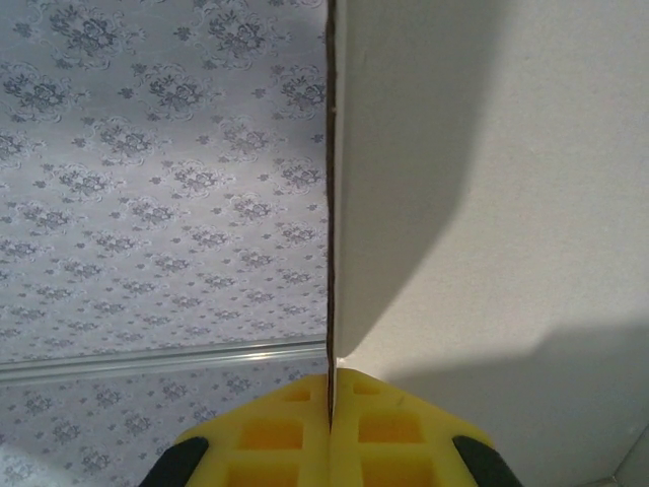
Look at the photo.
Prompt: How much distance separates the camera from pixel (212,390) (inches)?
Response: 32.5 inches.

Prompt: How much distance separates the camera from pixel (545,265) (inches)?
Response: 4.6 inches.

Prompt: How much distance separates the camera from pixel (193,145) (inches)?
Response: 17.6 inches.

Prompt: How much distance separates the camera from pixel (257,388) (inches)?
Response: 32.8 inches.

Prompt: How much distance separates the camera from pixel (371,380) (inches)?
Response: 3.4 inches.

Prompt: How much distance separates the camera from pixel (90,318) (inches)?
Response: 27.8 inches.

